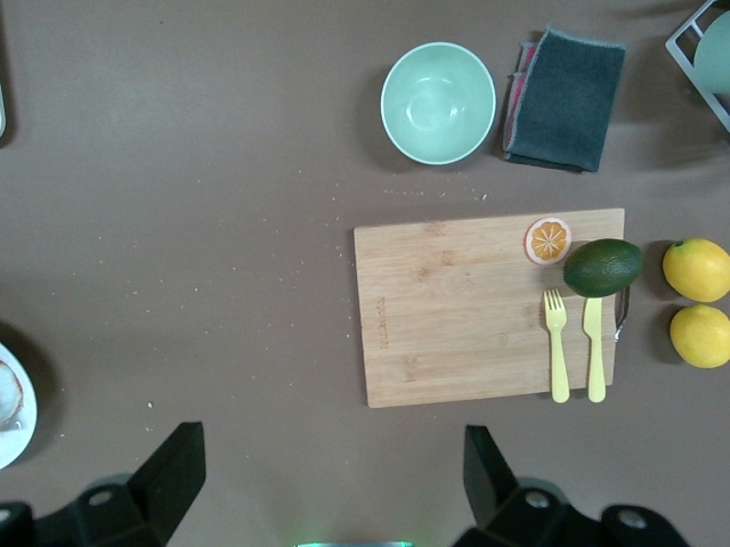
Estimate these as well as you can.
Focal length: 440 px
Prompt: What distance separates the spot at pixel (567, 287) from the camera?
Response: About 54.8 cm.

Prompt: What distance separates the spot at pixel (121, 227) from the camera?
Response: About 52.1 cm.

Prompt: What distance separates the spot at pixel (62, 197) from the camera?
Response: About 51.0 cm.

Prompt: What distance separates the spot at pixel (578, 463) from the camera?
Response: About 62.7 cm.

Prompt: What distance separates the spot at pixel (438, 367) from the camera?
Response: About 56.7 cm.

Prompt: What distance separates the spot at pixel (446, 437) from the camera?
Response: About 60.8 cm.

